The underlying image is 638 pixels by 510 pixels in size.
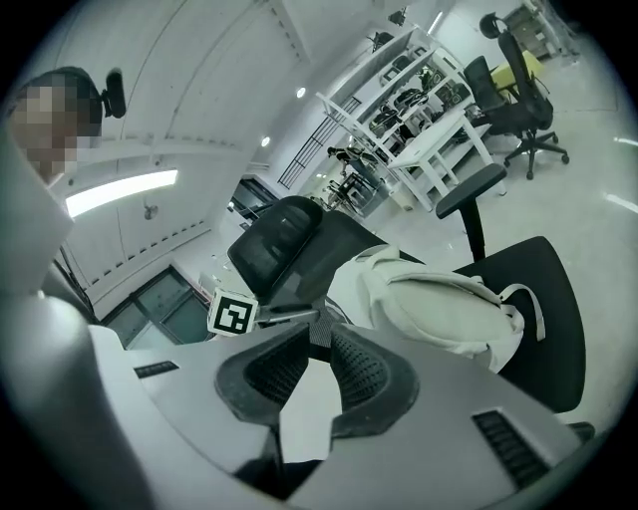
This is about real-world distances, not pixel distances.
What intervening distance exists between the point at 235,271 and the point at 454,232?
10.444 feet

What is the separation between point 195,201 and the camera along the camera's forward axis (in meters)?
2.358

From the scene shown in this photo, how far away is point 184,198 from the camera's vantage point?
2038 millimetres

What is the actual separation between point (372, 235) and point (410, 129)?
5827 mm

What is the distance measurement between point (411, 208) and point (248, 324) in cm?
247.5

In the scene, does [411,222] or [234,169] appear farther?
[234,169]

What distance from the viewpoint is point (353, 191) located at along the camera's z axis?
3972 mm

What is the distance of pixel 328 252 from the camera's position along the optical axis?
51.1 cm

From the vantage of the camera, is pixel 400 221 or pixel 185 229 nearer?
pixel 400 221

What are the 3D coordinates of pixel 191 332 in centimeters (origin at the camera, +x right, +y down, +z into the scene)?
(-226.7, 147.6, 198.1)

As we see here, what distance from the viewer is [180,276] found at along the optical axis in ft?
7.686

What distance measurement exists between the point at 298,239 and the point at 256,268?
0.166m

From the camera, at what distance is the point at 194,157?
5.399ft

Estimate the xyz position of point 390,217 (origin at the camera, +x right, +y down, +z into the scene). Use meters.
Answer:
(1.215, -0.543, 2.461)

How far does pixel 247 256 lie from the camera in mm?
407

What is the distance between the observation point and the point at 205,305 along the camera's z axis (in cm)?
242.7

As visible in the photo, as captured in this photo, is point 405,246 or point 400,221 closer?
point 405,246
